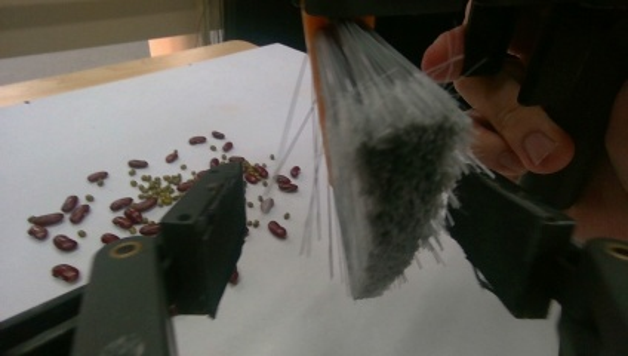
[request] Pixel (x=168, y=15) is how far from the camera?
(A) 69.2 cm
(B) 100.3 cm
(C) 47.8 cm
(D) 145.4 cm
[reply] D
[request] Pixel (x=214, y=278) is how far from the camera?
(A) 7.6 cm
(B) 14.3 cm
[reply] A
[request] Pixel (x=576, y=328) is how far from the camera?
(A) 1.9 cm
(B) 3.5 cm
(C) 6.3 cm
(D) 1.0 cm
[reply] C
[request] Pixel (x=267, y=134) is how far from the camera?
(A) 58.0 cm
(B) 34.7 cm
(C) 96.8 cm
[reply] B
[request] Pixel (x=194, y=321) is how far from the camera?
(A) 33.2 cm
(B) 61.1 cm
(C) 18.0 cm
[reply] C
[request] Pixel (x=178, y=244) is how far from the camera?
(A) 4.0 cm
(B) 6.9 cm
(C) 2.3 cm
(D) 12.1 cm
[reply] B
